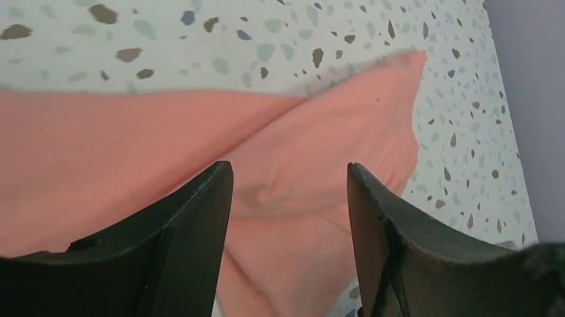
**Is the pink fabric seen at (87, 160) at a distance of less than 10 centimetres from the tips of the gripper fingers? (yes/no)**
no

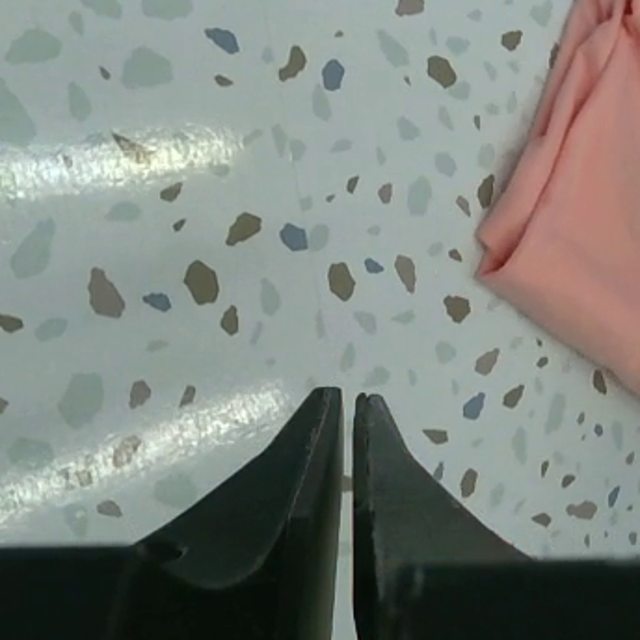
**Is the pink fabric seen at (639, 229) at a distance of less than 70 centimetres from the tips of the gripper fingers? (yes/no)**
yes

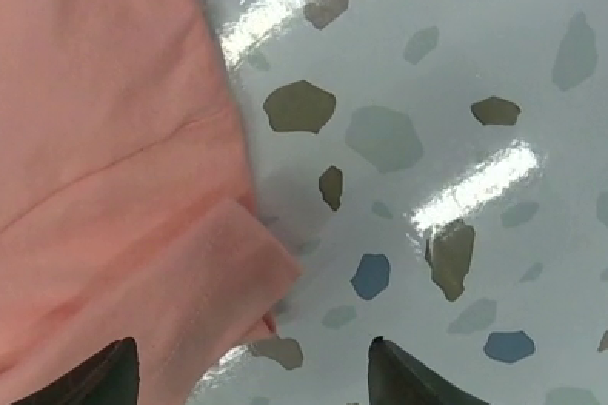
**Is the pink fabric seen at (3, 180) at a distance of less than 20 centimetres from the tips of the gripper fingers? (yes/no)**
yes

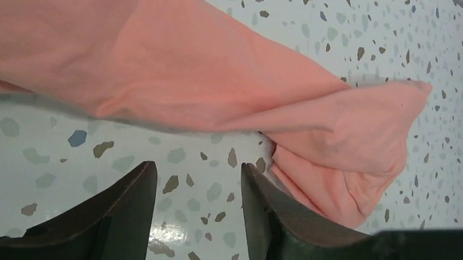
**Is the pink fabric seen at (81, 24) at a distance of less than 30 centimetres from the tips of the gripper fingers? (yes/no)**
yes

